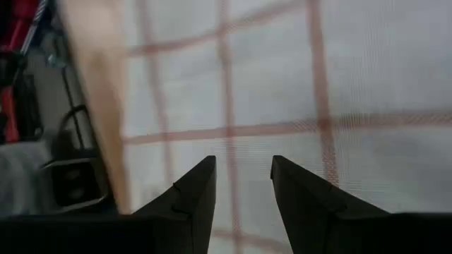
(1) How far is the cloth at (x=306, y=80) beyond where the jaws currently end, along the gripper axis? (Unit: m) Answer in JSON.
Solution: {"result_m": 0.02}
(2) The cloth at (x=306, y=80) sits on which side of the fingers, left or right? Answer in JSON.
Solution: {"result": "right"}
